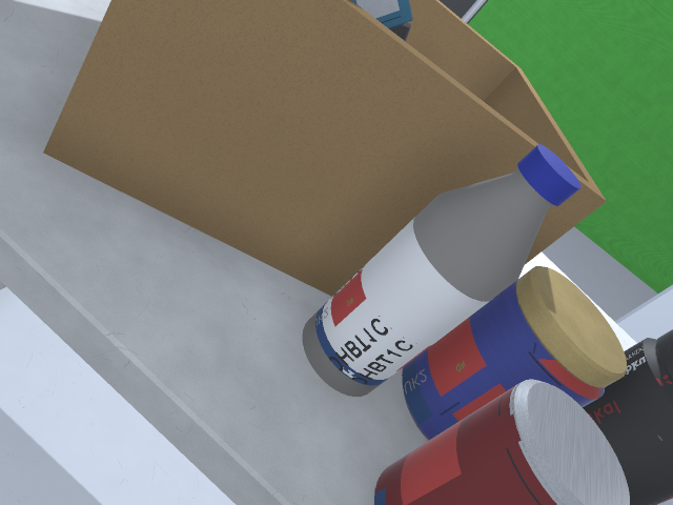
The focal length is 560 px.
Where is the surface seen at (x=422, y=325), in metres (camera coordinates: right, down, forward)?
(0.047, 0.040, 0.311)

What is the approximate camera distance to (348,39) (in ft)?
0.938

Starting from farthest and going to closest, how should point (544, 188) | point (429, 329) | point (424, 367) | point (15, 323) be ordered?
point (15, 323)
point (424, 367)
point (429, 329)
point (544, 188)

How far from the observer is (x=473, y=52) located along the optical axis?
1.592 ft

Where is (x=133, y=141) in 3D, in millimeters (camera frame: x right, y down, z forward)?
(-117, -64, 321)

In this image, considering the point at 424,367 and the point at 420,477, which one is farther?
the point at 424,367

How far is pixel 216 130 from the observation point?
1.044 feet

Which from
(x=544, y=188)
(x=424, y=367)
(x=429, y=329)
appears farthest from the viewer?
(x=424, y=367)

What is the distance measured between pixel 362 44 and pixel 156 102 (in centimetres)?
11.6

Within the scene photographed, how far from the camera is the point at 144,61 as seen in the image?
29.0 centimetres

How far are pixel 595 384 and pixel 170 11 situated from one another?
0.996 ft

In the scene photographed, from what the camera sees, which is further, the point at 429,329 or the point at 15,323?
the point at 15,323

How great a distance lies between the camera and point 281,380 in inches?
12.89

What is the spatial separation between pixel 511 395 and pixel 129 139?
0.247 m

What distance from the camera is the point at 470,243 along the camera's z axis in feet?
0.928

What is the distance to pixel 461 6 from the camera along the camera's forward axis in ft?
6.981

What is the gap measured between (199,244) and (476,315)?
0.182 metres

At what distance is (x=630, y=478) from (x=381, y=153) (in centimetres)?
24.6

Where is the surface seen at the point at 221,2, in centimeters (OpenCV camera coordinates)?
(-5.6, -12.1, 27.2)

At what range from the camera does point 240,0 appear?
272 millimetres

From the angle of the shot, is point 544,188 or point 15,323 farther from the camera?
point 15,323

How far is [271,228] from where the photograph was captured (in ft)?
1.203
